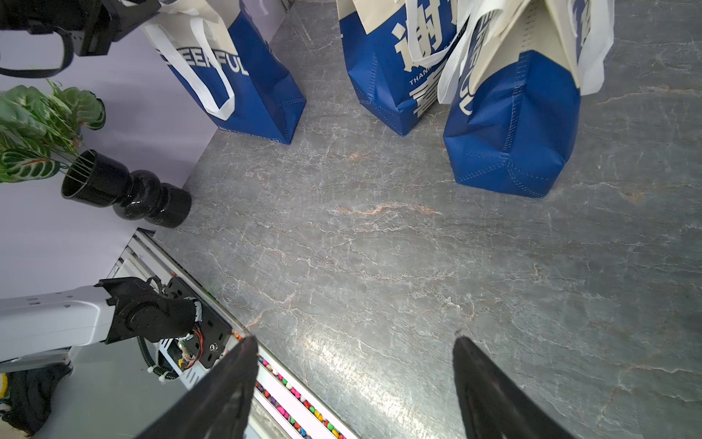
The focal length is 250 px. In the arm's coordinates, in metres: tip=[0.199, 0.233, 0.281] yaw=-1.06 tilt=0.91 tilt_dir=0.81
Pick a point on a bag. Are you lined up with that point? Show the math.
Bag: pixel (235, 78)
Spot straight below the gripper: (424, 332)
Error right in the picture ~ -0.249 m
Error up in the picture ~ 0.355 m
Picture right, in the arm's axes = (cos(yaw), sin(yaw)) = (cos(-1.06), sin(-1.06)) = (0.489, -0.872)
Picture up, in the arm's axes = (-sin(yaw), cos(yaw)) = (0.872, 0.489)
Move = error right * picture right + error up * picture up = -0.249 * (0.489, -0.872) + 0.355 * (0.872, 0.489) = (0.188, 0.391) m
Goal = tip + move = (0.199, 0.233) + (0.188, 0.391) = (0.387, 0.624) m
Distance to move = sqrt(0.188**2 + 0.391**2) = 0.434 m
Lined up (within 0.02 m)? 0.434 >= 0.02, so no
